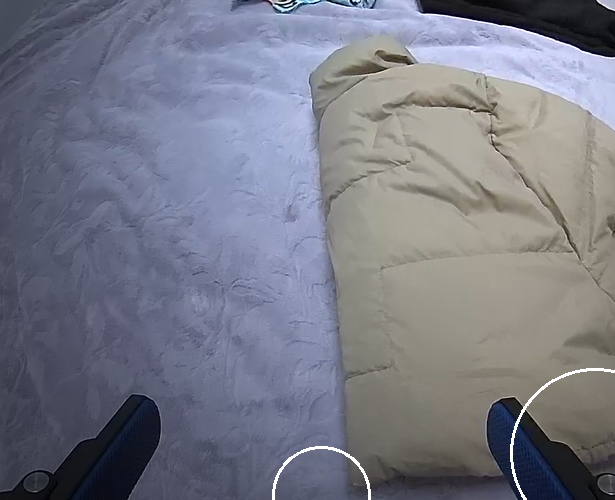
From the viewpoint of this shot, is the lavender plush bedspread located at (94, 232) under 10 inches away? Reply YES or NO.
NO
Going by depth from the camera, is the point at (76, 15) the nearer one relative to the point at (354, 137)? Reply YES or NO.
NO
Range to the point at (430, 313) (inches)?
8.3 inches
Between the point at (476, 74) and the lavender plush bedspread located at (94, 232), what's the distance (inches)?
14.8 inches
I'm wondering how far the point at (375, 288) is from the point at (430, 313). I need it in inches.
1.6 inches
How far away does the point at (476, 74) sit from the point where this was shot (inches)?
10.8 inches
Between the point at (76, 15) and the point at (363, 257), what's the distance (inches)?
30.1 inches
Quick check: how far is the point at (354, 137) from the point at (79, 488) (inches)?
11.0 inches
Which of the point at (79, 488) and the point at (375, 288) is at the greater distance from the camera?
The point at (375, 288)
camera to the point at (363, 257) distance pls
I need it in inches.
9.9 inches
